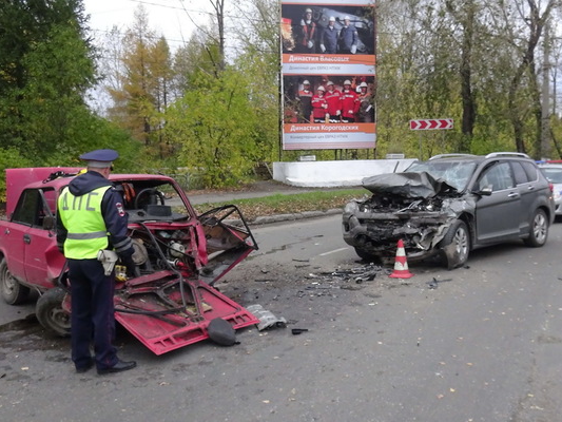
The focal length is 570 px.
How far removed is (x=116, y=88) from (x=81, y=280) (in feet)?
143

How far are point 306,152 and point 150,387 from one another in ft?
81.1

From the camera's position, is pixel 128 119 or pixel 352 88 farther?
pixel 128 119

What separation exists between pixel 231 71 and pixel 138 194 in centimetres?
1757

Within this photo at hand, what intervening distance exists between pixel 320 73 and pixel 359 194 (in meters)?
6.53

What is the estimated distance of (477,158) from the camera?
966 cm

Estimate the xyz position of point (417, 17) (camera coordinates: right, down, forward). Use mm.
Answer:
(5970, -8493, 25216)

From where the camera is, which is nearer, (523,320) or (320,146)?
(523,320)

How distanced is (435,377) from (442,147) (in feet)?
86.5

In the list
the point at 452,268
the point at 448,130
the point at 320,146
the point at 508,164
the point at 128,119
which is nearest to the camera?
the point at 452,268

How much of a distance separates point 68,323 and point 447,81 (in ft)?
76.7

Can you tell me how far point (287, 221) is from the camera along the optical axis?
15.4 metres

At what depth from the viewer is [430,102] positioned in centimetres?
2681

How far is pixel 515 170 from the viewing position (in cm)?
1000

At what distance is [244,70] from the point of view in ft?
79.4

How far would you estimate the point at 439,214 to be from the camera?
26.3 ft

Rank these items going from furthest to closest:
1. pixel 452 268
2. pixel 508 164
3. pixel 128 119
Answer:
pixel 128 119 → pixel 508 164 → pixel 452 268

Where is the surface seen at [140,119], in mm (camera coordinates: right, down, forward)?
(-10404, -6765, 42515)

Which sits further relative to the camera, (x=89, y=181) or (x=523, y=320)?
(x=523, y=320)

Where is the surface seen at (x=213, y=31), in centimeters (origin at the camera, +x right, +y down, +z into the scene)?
(-429, -1144, 3648)

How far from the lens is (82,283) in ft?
14.8

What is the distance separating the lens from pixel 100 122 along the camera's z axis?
65.7ft

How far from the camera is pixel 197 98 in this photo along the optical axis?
21845 mm
